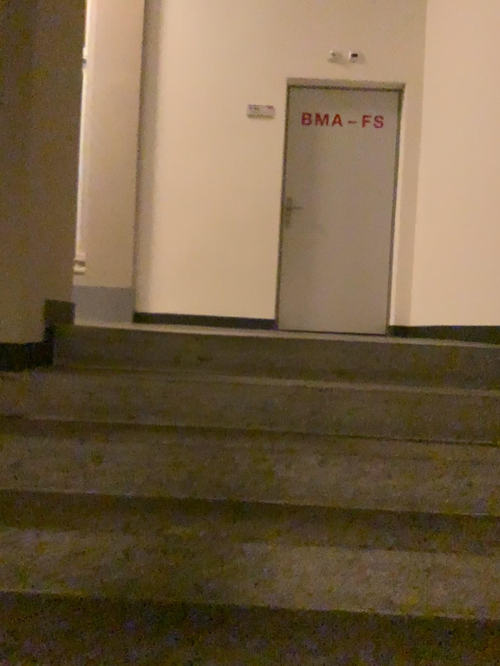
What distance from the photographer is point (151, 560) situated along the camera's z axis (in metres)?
1.46

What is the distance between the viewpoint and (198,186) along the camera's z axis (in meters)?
4.75

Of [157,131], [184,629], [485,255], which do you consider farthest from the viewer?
[157,131]

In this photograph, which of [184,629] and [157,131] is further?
[157,131]

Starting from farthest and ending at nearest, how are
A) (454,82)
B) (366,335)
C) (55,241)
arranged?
(454,82)
(366,335)
(55,241)

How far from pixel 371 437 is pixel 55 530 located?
995mm

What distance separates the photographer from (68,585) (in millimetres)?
1435

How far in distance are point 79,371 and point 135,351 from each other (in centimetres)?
26

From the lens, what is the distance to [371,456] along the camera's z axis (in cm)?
175

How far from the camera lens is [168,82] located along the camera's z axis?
471 centimetres

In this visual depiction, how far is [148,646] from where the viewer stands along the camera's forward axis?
1.24 meters

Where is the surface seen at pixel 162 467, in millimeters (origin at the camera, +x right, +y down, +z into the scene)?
(-255, 391, 1731)

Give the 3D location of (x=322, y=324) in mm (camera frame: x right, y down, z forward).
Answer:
(592, -72, 4848)

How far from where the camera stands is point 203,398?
210 cm

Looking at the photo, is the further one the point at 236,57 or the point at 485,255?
the point at 236,57

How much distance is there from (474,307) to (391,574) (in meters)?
2.29

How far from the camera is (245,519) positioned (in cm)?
154

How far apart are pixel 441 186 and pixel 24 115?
288 centimetres

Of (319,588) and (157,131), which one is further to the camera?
(157,131)

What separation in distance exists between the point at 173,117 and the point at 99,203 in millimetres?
907

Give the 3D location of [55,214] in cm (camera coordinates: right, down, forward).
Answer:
(-72, -44, 219)

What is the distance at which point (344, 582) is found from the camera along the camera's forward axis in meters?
1.44

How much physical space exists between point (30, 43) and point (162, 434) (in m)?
1.42
